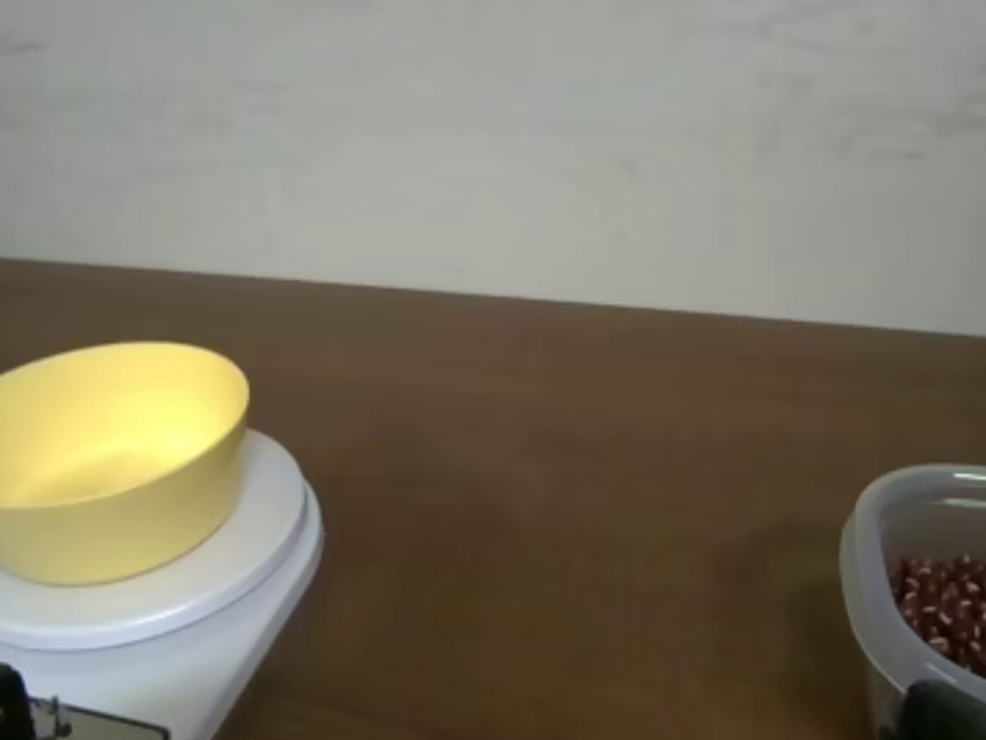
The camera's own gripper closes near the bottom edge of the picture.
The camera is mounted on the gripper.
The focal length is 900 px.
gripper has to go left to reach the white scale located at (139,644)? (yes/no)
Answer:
Yes.
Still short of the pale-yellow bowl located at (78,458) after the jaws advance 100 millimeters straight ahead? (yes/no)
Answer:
Yes.
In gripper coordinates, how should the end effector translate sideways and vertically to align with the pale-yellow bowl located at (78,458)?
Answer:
Left by 171 millimeters and down by 116 millimeters.
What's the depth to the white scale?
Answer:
319 millimeters.
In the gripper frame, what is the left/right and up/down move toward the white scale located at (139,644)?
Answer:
Left by 118 millimeters and down by 143 millimeters.
